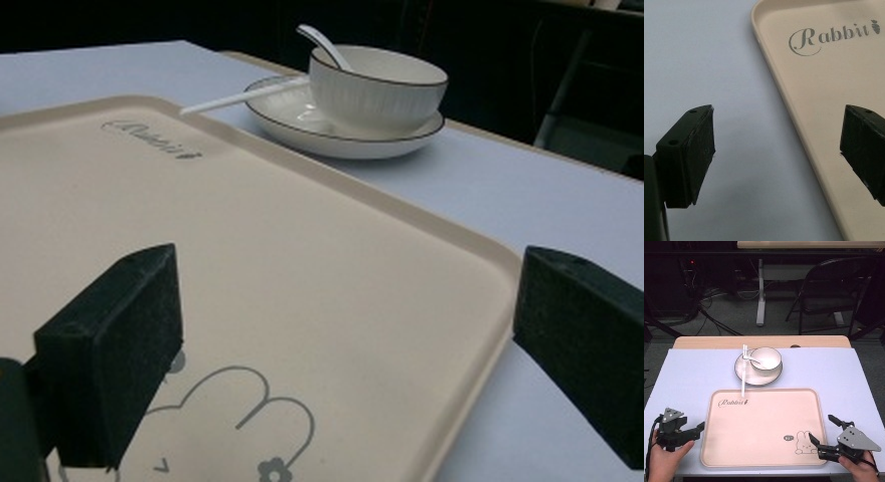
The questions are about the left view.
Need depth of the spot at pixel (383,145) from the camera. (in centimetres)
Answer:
33.0 cm
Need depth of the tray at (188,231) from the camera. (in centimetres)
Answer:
25.3 cm
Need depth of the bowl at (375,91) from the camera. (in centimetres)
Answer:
32.2 cm
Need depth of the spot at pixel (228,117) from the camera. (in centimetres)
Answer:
42.3 cm
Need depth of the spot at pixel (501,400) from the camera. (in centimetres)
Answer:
18.4 cm
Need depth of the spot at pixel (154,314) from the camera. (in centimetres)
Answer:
8.0 cm
